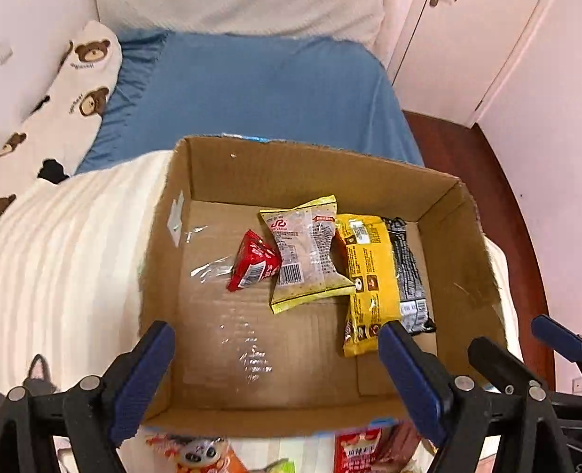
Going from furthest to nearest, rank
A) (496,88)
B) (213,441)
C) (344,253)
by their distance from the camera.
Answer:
(496,88) → (344,253) → (213,441)

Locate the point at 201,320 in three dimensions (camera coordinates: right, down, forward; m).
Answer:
(-0.092, 0.087, 0.282)

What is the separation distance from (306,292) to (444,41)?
72.66 inches

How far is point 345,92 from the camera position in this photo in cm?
104.2

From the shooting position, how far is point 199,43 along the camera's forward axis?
1.137 meters

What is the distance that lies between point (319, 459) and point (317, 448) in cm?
1.5

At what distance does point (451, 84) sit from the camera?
1.583m

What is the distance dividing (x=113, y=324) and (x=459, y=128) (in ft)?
7.924

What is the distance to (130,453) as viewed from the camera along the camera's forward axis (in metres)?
0.222

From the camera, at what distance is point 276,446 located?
0.262m

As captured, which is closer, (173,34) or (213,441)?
(213,441)

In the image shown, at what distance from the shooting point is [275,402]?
0.852 ft

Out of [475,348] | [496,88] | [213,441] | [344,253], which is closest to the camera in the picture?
[475,348]

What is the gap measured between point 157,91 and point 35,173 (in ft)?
1.927

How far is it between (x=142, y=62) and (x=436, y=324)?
1.503m

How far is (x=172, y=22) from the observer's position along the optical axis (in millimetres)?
1136

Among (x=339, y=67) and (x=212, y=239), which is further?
(x=339, y=67)

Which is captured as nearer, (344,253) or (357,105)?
(344,253)

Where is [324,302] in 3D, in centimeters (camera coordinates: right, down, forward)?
(3.7, 7.3, 31.6)

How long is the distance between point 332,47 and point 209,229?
4.341ft

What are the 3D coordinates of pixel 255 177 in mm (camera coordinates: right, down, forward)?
(-38, -65, 312)

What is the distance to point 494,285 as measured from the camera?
254 mm

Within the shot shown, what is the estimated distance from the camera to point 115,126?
886 millimetres
